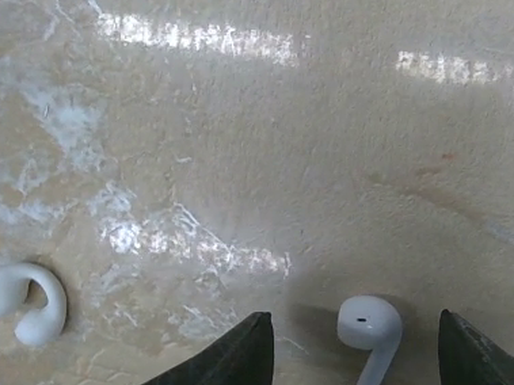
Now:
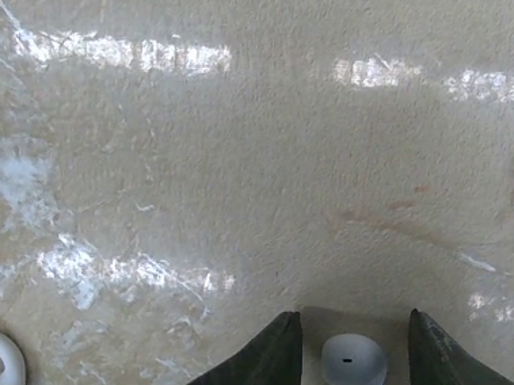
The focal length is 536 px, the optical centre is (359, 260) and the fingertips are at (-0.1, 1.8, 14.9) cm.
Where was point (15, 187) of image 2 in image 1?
[68, 134]
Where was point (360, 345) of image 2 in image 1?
[378, 307]
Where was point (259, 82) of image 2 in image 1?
[297, 42]
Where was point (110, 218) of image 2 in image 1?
[151, 168]
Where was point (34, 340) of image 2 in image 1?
[76, 279]
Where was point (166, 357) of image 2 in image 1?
[192, 305]
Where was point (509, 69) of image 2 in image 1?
out of view
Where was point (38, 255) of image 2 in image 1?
[84, 199]
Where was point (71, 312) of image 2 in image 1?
[110, 255]
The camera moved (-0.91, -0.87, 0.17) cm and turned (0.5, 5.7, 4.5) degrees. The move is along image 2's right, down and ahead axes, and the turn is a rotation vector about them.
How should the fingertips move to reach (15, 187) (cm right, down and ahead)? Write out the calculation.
In image 1: (68, 134)
Lens distortion: small
With the camera's turn undone = (68, 134) rotated by (-0.5, -5.7, -4.5) degrees = (-14, 158)
Shift in x = -14 - 15 = -29 px
Pixels from centre = -14 - 359 = -373 px
Depth = (focal length × move right - pixels from centre × move ahead) / shift = (536 × (-0.91) - (-373) × 0.17) / (-29) = (-487.76 - (-63.41)) / (-29) = -424.35 / (-29) = 14.6 cm
Right of the camera ≈ -9.5 cm
Down from the camera ≈ -2.0 cm
From the fingertips = (right, down, depth) - fingertips = (-9.5, -2.0, 14.6) - (-0.1, 1.8, 14.9) = (-9.4, -3.8, -0.3) cm
If I closed now, would that point be between the fingertips? no
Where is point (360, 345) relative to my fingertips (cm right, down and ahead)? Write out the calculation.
In image 1: (378, 307)
Lens distortion: small
With the camera's turn undone = (378, 307) rotated by (-0.5, -5.7, -4.5) degrees = (328, 312)
Shift in y = 312 - 345 = -33 px
Pixels from centre = 312 - 260 = 52 px
Depth = (focal length × move down - pixels from centre × move ahead) / shift = (536 × (-0.87) - 52 × 0.17) / (-33) = (-466.32 - 8.84) / (-33) = -475.16 / (-33) = 14.4 cm
Right of the camera = (x - centre x) × depth / focal length = (360 - 359) × 14.4 / 536 = 0.0 cm
Down from the camera = (y - centre y) × depth / focal length = (345 - 260) × 14.4 / 536 = 2.3 cm
From the fingertips = (right, down, depth) - fingertips = (0.0, 2.3, 14.4) - (-0.1, 1.8, 14.9) = (0.1, 0.5, -0.5) cm
If I closed now, would that point be between the fingertips? yes
